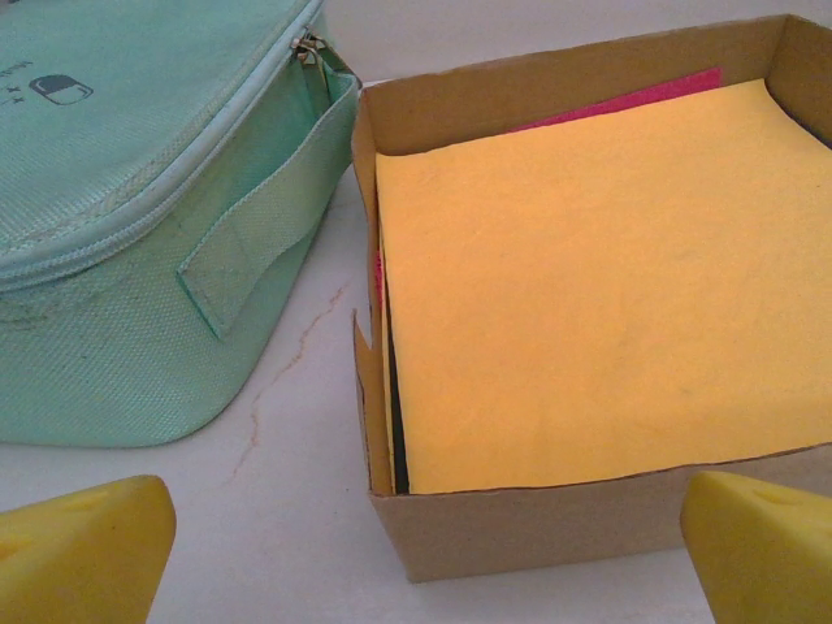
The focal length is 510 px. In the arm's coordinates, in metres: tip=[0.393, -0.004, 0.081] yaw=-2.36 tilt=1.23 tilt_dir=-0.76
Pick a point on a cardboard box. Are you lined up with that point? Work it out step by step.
Cardboard box: at (463, 533)
Going straight down, the gripper lands at: (452, 607)
Gap right in the image ≈ 0.006 m
Gap up in the image ≈ 0.006 m
Image right, in the arm's axes = (cos(yaw), sin(yaw)) = (cos(-2.36), sin(-2.36)) = (-0.710, -0.704)
Image up, in the arm's axes = (-sin(yaw), cos(yaw)) = (0.704, -0.710)
Move = gap right × image right + gap up × image up = 0.006 × (-0.710, -0.704) + 0.006 × (0.704, -0.710) = (0.000, -0.008) m
Goal = tip + move = (0.393, -0.004) + (0.000, -0.008) = (0.393, -0.012) m
Distance to move = √(0.000² + (-0.008)²) = 0.008 m
Lined up (within 0.02 m)? 0.008 < 0.02, so yes
